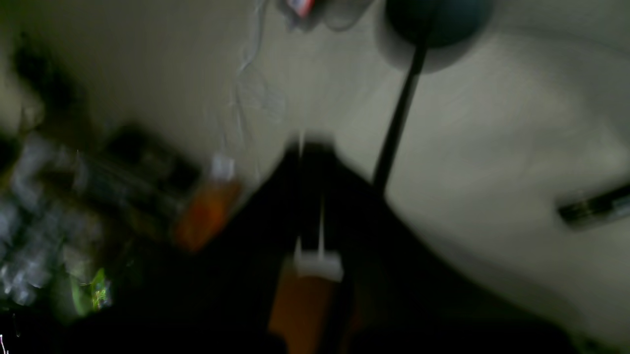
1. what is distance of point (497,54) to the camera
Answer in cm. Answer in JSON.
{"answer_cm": 22.8}
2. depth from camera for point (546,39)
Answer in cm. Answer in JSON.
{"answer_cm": 21.2}
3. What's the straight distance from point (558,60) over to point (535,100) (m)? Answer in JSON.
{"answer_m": 0.034}
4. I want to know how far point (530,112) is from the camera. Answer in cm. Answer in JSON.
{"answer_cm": 24.4}
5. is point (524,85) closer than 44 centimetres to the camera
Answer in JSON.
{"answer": true}
